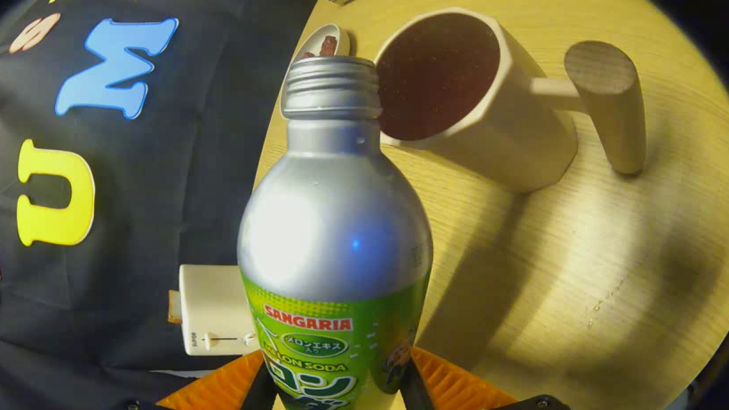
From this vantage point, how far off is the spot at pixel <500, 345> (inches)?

Somewhere near 6.8 inches.

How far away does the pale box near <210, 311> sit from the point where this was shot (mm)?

Looks like 344 millimeters.

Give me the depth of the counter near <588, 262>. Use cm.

The counter near <588, 262> sits about 14.0 centimeters away.

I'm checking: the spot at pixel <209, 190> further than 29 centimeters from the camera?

Yes.

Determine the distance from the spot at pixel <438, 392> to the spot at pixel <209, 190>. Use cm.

roughly 67.8 centimeters

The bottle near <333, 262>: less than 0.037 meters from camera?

No.

